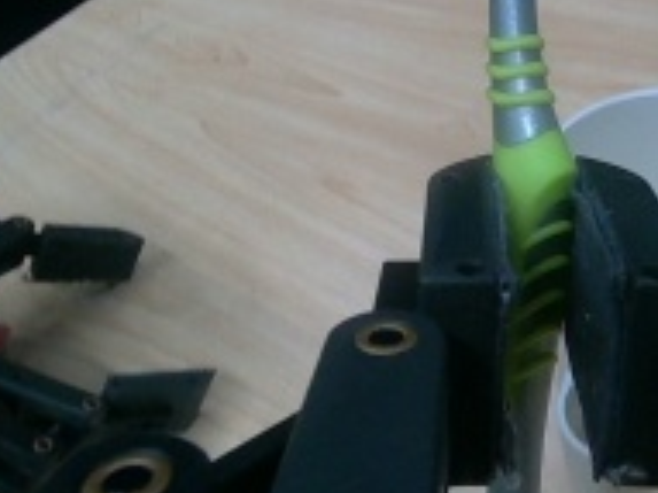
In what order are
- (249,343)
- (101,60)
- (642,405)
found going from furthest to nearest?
(101,60), (249,343), (642,405)

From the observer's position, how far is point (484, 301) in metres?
0.075

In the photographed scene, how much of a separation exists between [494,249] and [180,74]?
0.394m

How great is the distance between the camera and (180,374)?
27.5 cm

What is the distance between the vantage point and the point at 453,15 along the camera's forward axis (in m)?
0.420

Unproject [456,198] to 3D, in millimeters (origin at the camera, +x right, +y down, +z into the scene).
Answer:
(16, -6, 92)

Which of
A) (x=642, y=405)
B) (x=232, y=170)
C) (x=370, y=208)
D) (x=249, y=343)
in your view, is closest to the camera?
(x=642, y=405)

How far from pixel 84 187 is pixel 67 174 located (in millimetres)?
18

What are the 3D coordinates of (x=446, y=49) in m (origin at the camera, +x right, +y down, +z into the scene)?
(0.065, -0.108, 0.401)

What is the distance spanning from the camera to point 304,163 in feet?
1.215

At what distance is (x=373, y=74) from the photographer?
0.403m

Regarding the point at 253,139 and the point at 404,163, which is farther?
the point at 253,139

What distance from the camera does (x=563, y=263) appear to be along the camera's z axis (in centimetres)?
9.5

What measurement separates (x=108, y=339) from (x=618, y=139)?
0.729ft

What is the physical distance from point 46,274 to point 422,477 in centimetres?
29.3

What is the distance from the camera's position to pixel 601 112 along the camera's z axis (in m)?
0.207

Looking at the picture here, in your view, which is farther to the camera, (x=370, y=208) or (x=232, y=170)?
(x=232, y=170)

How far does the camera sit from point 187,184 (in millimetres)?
382

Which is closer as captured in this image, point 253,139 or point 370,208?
point 370,208

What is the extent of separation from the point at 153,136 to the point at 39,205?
0.064 meters

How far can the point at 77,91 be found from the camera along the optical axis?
0.462 meters

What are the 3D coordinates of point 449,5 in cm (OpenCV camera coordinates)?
(7.1, -14.2, 42.7)
